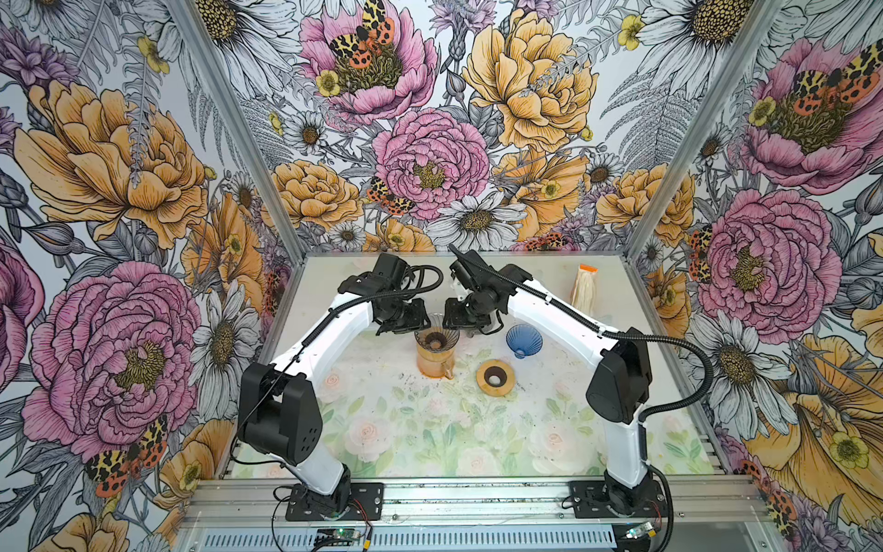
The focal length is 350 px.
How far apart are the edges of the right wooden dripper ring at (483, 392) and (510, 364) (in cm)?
11.4
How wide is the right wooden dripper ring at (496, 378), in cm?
9.8
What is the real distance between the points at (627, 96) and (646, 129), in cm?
11.9
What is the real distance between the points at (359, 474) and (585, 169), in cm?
100.9
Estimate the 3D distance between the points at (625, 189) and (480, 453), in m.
0.88
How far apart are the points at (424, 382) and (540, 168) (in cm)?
69.7
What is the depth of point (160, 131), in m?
0.68
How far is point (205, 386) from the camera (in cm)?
80.4
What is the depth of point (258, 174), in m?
0.99
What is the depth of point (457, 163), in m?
1.02
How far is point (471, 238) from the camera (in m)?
1.23
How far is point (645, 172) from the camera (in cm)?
104.4
